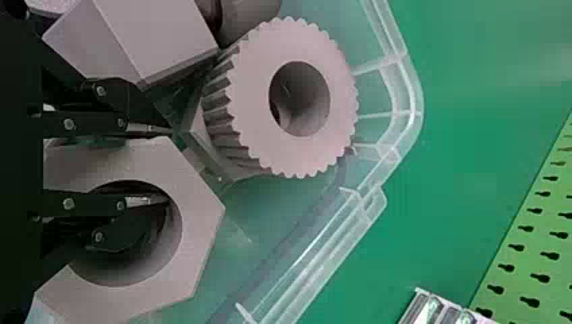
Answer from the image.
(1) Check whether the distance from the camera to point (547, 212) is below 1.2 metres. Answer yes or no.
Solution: yes
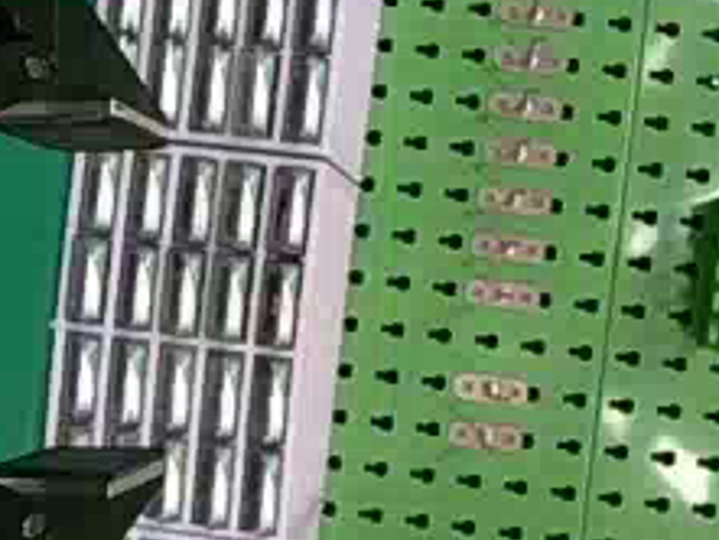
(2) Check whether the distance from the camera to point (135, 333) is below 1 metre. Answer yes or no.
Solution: yes
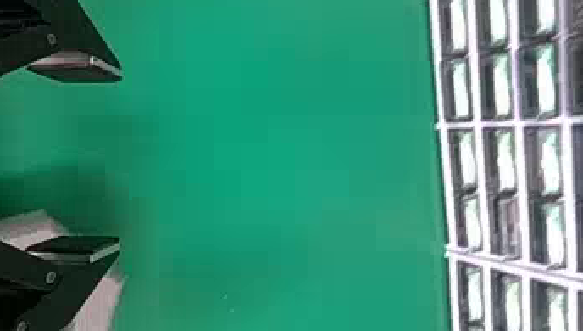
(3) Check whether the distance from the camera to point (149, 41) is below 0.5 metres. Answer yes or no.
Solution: yes
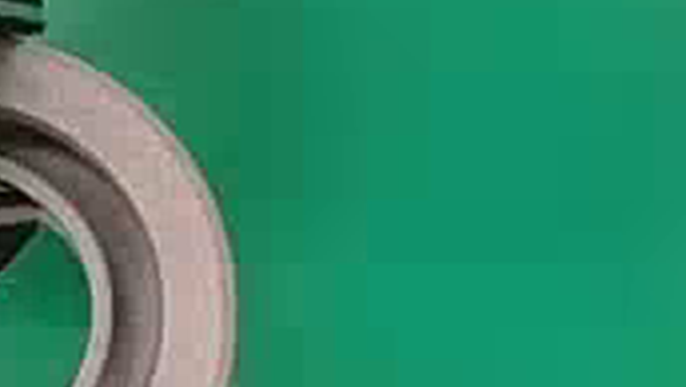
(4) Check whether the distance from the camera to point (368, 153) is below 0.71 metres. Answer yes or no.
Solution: yes
